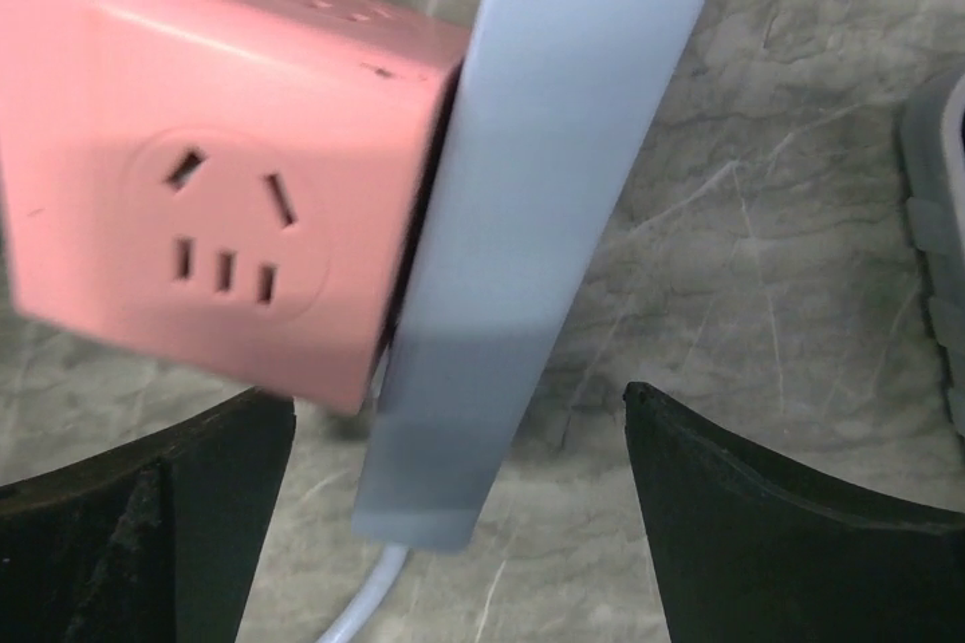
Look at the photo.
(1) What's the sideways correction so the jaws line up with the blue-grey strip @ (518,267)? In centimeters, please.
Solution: right 1.2
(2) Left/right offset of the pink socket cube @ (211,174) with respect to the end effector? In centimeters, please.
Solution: left 3.1
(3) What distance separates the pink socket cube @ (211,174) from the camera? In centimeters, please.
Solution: 7.9
